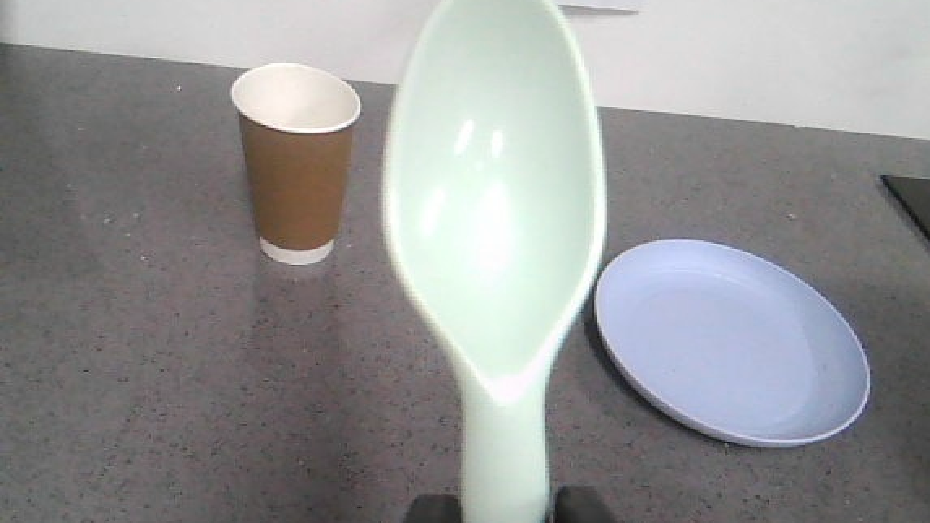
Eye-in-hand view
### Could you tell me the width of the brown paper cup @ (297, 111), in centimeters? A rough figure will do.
About 8 cm.

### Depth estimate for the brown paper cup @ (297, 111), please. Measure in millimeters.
About 613 mm.

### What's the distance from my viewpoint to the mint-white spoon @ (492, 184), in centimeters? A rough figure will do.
About 14 cm.

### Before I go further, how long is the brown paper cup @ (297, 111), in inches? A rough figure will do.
About 6 in.

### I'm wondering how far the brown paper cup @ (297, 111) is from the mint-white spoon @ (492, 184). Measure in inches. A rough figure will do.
About 20 in.

